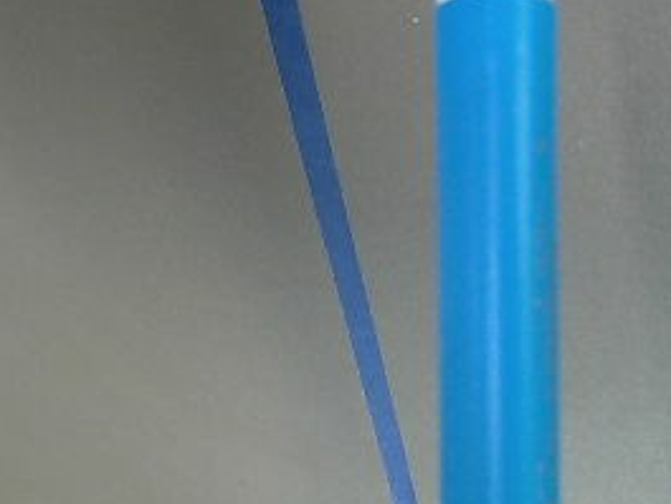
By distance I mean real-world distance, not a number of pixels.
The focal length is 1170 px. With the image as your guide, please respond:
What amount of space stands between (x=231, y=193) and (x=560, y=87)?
11.5cm

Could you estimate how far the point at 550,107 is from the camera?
125 mm

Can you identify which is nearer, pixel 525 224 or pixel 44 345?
pixel 525 224

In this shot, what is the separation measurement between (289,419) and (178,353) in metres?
0.051

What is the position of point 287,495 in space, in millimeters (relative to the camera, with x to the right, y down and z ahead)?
(-21, 105, 504)

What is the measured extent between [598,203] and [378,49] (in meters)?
0.076

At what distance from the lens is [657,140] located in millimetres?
303

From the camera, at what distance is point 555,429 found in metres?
0.128

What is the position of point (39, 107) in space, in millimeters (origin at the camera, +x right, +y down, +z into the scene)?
(-89, -44, 361)

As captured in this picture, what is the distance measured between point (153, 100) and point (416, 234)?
0.087 metres

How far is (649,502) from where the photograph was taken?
17.04 inches

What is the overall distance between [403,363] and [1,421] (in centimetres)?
20.9

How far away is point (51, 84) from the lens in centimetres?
35.2

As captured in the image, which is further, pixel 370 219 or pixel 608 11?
pixel 370 219

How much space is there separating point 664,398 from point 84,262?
0.205 m

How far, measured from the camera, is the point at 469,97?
12.4 cm

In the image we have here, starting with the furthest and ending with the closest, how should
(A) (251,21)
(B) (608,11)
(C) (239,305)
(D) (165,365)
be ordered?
(D) (165,365) > (C) (239,305) > (A) (251,21) > (B) (608,11)

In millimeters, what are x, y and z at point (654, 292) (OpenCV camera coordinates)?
(96, 12, 346)

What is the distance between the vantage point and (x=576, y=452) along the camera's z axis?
42.0cm

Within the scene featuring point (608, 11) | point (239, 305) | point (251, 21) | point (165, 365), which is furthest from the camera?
point (165, 365)

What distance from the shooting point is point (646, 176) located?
1.027 ft

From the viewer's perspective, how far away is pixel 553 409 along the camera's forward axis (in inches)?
5.02
